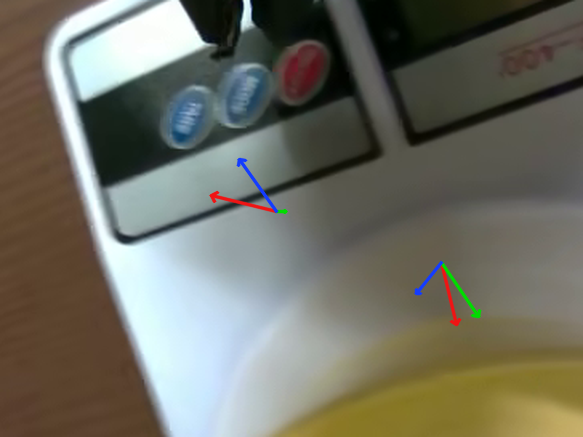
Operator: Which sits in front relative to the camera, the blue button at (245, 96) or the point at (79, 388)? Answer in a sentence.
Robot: Depth-wise, of the blue button at (245, 96) and the point at (79, 388), the nearer is the blue button at (245, 96).
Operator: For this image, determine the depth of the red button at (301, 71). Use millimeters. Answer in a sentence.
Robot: The red button at (301, 71) appears at a camera distance of 118 millimeters.
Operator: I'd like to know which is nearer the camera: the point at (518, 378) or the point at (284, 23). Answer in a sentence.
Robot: Checking the point at (518, 378) against the point at (284, 23), the one with less depth is the point at (284, 23).
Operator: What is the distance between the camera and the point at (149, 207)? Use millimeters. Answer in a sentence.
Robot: The point at (149, 207) sits 125 millimeters from the camera.
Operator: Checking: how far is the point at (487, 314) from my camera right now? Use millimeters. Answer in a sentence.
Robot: The camera's distance to the point at (487, 314) comes out to 109 millimeters.
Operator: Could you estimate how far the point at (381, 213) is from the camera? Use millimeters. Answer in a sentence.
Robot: Looking through the camera, the point at (381, 213) is about 117 millimeters away.
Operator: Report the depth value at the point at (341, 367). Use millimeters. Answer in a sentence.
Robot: As far as I can tell, the point at (341, 367) is 115 millimeters from the camera.
